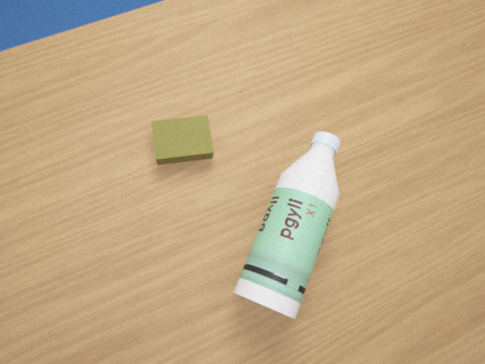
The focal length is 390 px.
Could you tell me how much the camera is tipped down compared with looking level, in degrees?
75

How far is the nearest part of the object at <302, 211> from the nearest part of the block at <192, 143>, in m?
0.08

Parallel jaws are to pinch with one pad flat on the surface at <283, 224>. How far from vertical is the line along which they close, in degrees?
28

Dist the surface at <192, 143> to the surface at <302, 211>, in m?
0.14

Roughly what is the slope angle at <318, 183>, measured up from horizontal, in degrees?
2

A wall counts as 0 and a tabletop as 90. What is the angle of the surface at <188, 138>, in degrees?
90

